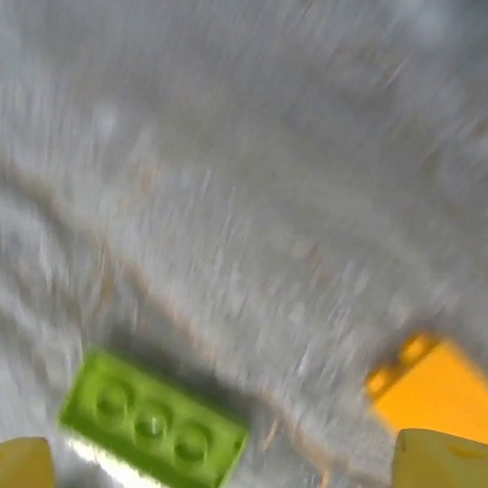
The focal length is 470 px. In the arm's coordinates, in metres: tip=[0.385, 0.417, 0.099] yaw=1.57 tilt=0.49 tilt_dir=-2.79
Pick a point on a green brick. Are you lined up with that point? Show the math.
Green brick: pixel (153, 427)
Spot straight below the gripper: (260, 379)
Error right in the picture ≈ -0.038 m
Error up in the picture ≈ -0.016 m
Picture right, in the arm's axes = (cos(yaw), sin(yaw)) = (cos(1.57), sin(1.57)) = (0.001, 1.000)
Picture up, in the arm's axes = (-sin(yaw), cos(yaw)) = (-1.000, 0.001)
Move = error right * picture right + error up * picture up = -0.038 * (0.001, 1.000) + (-0.016) * (-1.000, 0.001) = (0.016, -0.038) m
Target = tip + move = (0.385, 0.417) + (0.016, -0.038) = (0.401, 0.379) m
Distance to move = sqrt(0.016^2 + (-0.038)^2) = 0.041 m
Lined up (within 0.02 m)? 0.041 >= 0.02, so no
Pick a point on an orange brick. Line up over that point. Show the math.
Orange brick: pixel (447, 398)
Spot straight below the gripper: (260, 379)
Error right in the picture ≈ 0.059 m
Error up in the picture ≈ -0.002 m
Picture right, in the arm's axes = (cos(yaw), sin(yaw)) = (cos(1.57), sin(1.57)) = (0.001, 1.000)
Picture up, in the arm's axes = (-sin(yaw), cos(yaw)) = (-1.000, 0.001)
Move = error right * picture right + error up * picture up = 0.059 * (0.001, 1.000) + (-0.002) * (-1.000, 0.001) = (0.002, 0.059) m
Target = tip + move = (0.385, 0.417) + (0.002, 0.059) = (0.387, 0.476) m
Distance to move = sqrt(0.002^2 + 0.059^2) = 0.059 m
Lined up to begin with (within 0.02 m)? 0.059 >= 0.02, so no
